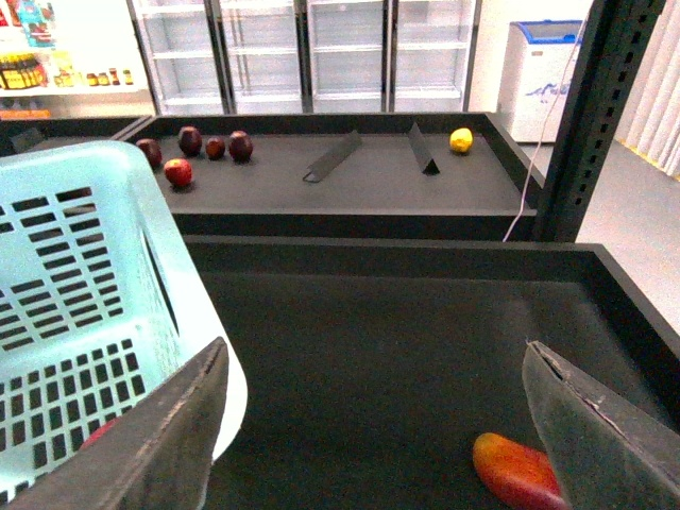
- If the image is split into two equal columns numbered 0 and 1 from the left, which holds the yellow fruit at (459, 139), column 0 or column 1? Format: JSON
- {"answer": "column 1"}
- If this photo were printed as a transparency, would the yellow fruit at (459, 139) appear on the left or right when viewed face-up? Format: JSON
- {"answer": "right"}
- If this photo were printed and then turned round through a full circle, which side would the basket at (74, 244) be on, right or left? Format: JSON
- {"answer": "left"}
